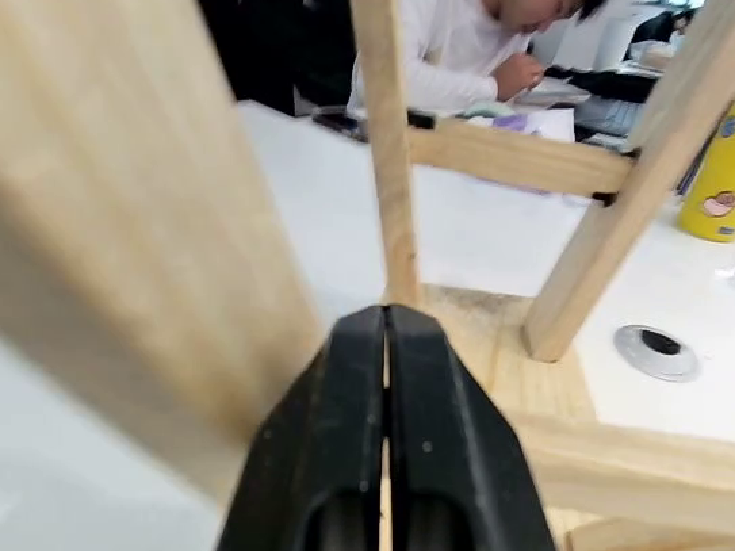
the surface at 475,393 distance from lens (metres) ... 0.066
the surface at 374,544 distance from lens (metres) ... 0.060
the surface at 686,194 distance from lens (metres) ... 0.475
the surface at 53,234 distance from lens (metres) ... 0.055
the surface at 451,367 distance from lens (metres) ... 0.069
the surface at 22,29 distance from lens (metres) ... 0.049
